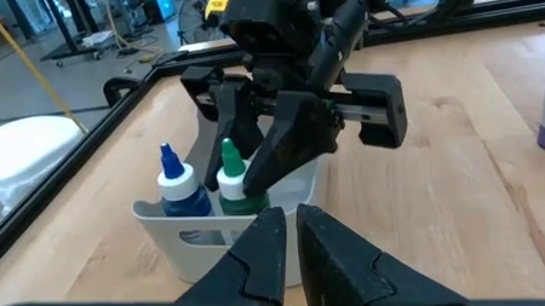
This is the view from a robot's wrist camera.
**Question:** I wonder which is closer to the gripper fingertips, the green-tipped bottle at (240, 205) or the blue-tipped bottle at (187, 202). Reply in plain English.
**Answer:** I'd say the green-tipped bottle.

